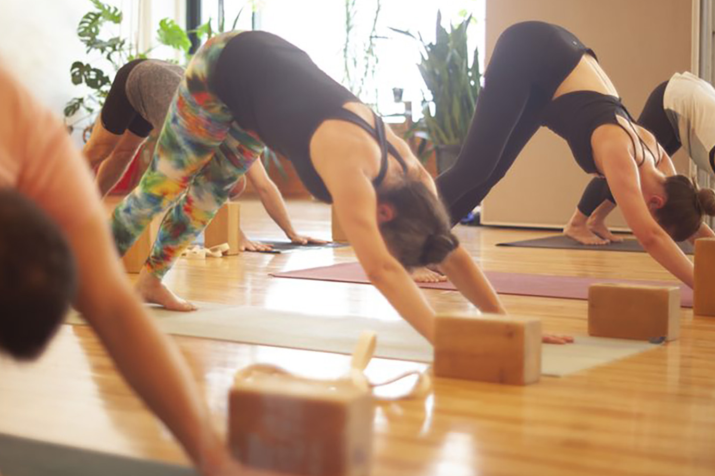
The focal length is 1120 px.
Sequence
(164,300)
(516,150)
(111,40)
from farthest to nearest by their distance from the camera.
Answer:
(111,40)
(516,150)
(164,300)

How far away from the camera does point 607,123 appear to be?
11.4 ft

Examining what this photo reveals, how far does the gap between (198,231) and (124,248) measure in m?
0.21

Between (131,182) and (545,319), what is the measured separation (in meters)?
5.42

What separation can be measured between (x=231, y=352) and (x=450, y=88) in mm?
4529

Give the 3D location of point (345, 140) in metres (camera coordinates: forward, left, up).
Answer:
(2.28, 0.03, 0.20)

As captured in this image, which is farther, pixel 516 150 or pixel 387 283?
pixel 516 150

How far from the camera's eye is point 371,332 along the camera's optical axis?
8.36ft

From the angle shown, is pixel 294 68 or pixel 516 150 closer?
pixel 294 68

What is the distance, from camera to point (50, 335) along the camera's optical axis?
112 cm

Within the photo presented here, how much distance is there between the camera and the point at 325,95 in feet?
7.99

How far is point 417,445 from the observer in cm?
177

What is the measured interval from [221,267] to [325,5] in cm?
522

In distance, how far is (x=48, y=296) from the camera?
108 centimetres

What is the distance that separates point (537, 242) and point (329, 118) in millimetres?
3481

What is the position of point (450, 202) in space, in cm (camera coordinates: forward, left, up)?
(383, -32, 12)

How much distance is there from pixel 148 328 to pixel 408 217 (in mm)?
1029

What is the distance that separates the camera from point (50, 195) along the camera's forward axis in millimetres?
1318

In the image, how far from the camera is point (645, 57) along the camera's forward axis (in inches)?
243

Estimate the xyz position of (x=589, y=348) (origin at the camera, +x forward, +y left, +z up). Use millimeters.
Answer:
(2673, -553, -263)

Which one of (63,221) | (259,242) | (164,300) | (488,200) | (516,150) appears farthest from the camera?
(488,200)

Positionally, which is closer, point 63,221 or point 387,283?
point 63,221

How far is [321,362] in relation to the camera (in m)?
2.48
